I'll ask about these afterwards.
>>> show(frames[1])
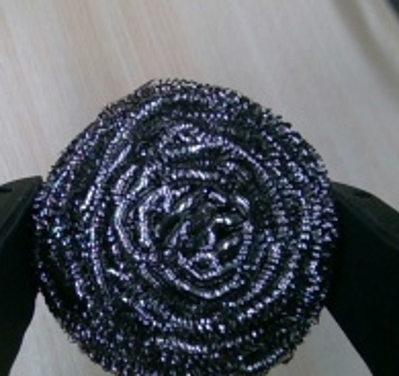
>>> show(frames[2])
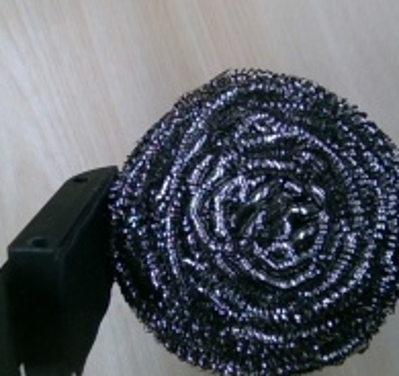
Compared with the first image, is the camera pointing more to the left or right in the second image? left
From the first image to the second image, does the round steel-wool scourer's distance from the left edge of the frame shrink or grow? grow
